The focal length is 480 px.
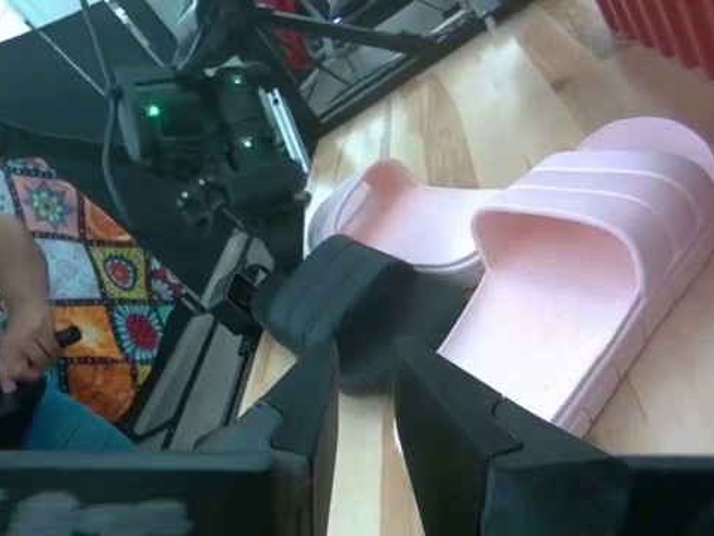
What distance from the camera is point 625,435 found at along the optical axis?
218mm

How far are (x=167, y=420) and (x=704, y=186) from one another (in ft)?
8.238

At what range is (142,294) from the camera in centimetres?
271.8

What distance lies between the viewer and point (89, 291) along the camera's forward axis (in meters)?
2.429

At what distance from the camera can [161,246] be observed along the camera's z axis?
2.942 m

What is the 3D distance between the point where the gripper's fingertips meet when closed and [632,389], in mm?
178

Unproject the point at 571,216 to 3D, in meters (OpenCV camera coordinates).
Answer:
(0.103, -0.025, 0.240)

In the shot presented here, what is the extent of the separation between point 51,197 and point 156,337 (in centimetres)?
94.2

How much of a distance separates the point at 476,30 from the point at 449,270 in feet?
1.750

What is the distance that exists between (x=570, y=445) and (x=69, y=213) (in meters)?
2.932

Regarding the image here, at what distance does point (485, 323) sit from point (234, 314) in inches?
10.24

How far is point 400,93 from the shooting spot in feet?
2.442

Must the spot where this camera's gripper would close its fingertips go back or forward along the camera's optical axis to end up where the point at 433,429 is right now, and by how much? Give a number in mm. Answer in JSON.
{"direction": "back", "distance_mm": 29}

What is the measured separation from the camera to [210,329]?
9.281 feet

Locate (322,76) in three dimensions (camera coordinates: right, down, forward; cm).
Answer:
(-6.7, -35.5, 89.5)

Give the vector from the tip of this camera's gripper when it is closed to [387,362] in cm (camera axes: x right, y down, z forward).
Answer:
(1.6, 4.0, 19.5)

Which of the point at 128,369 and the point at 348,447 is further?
the point at 128,369

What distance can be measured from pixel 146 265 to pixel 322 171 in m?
2.454

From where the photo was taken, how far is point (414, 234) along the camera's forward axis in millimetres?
380

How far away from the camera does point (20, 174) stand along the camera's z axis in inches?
91.63

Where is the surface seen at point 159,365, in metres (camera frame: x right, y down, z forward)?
(-1.104, 0.545, 2.614)

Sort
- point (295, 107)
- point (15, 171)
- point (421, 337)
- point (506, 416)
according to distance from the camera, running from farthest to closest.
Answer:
point (15, 171)
point (295, 107)
point (421, 337)
point (506, 416)

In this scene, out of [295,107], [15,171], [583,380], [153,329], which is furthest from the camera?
[153,329]

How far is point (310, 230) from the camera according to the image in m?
0.445

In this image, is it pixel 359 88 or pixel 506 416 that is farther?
pixel 359 88

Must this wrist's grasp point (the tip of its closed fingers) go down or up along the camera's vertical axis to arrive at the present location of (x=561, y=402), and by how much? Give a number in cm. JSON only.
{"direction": "down", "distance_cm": 3.9}

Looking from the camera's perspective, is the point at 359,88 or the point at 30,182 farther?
the point at 30,182
